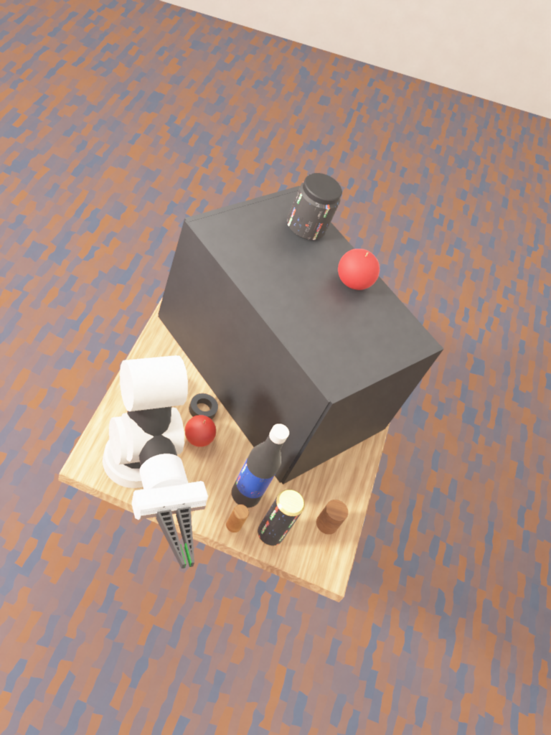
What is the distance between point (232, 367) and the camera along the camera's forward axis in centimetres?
162.6

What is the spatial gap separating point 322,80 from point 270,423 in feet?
9.198

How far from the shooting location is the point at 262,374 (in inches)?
60.91

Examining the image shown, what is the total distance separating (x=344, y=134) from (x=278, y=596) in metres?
2.247

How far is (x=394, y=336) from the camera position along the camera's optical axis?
5.107 feet

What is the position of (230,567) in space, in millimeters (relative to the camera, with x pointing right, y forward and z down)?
(-126, 2307, 563)

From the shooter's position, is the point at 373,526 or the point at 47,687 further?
the point at 373,526

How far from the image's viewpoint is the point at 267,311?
1.499m

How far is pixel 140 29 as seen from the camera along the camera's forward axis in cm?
375.9

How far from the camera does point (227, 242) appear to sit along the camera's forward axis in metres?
1.576

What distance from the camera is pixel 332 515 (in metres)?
1.554

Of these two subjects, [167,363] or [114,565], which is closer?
[167,363]

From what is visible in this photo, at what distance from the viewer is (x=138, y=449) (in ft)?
4.632

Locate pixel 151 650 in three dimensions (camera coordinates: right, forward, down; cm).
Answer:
(-31.9, 210.6, 72.9)

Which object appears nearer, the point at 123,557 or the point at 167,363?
the point at 167,363

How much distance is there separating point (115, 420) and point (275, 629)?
3.393 feet

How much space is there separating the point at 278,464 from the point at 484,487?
1.464 metres
